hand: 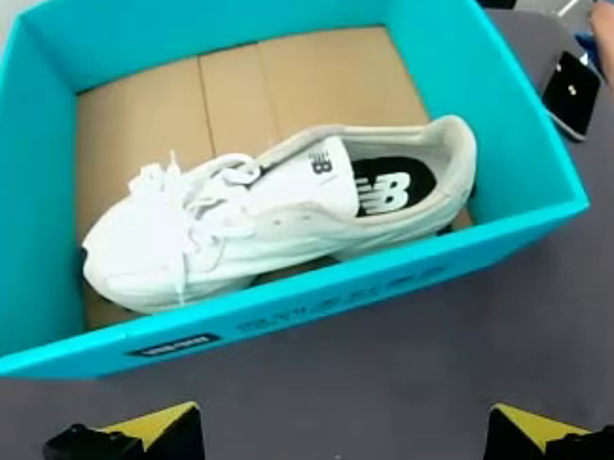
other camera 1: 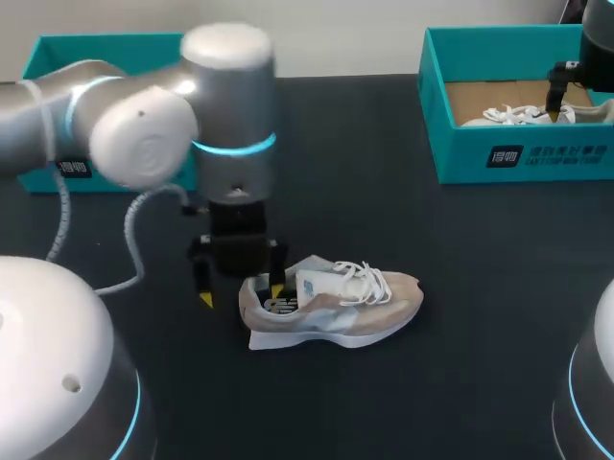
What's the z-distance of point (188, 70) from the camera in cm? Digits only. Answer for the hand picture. 38.1
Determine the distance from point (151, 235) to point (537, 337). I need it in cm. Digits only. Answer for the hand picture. 32.9
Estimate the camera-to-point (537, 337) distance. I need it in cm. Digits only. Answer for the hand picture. 30.8
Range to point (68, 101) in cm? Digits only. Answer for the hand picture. 35.1
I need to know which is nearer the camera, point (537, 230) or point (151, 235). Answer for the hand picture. point (537, 230)
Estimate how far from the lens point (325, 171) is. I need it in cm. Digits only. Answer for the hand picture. 23.2
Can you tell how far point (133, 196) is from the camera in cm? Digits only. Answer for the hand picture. 26.2
